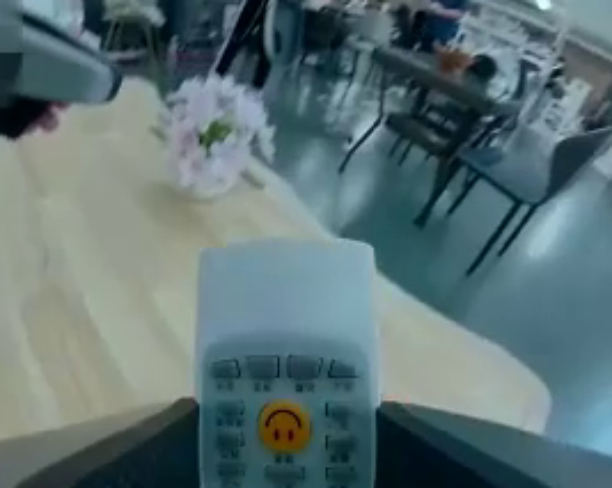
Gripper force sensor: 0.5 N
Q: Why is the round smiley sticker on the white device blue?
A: The round smiley on the device is actually yellow-orange, not blue.
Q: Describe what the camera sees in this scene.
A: A white remote-like device with rows of grey buttons is held between dark gripper fingers above a light wooden table. A bunch of pale flowers sits on the table. Behind it is a room with a shiny floor, a dark table and several chairs.
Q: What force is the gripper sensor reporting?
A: 0.5 N
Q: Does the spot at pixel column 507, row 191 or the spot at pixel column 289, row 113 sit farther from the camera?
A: The spot at pixel column 289, row 113.
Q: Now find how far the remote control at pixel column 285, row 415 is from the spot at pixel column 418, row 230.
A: Roughly 1.58 m.
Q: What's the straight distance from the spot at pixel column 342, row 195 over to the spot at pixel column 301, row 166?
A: Roughly 0.29 m.
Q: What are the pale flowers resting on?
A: The light wooden table
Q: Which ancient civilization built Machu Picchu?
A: The Inca
